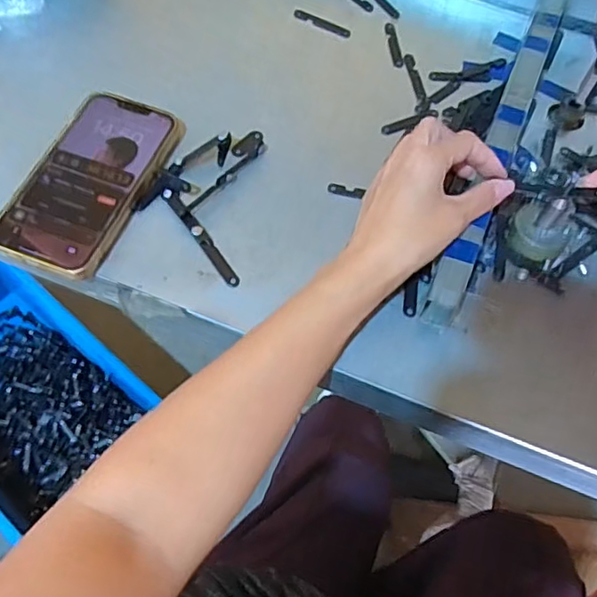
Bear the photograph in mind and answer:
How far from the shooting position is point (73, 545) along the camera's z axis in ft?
0.812

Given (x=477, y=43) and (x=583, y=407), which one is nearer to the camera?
(x=583, y=407)

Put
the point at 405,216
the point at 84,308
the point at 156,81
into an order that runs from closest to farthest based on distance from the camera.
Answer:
1. the point at 405,216
2. the point at 156,81
3. the point at 84,308

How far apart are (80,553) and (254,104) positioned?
35.4 centimetres

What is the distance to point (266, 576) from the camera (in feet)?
1.664

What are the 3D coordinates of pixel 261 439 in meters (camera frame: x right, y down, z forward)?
(-0.020, 0.075, 0.314)

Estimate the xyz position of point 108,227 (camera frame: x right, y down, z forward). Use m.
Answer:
(-0.127, -0.047, 0.402)

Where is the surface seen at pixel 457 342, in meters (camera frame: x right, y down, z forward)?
(0.102, 0.028, 0.383)

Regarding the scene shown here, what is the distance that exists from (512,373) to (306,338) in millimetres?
138

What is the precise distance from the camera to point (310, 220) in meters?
0.423

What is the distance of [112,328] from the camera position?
114.1 cm

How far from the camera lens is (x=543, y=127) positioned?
485 mm

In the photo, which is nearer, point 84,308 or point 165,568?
point 165,568

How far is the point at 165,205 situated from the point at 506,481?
3.241ft

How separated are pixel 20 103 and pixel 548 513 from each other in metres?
1.103

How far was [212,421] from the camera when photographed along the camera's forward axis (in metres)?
0.304

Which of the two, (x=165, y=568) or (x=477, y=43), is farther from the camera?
(x=477, y=43)

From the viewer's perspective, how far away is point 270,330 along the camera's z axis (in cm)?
33.6

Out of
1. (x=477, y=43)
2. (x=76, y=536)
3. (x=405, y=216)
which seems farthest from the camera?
(x=477, y=43)

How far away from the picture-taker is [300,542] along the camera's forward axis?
0.540 m

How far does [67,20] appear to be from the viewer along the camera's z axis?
0.512 m

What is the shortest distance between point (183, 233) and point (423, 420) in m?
0.200

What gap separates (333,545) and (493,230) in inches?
12.89
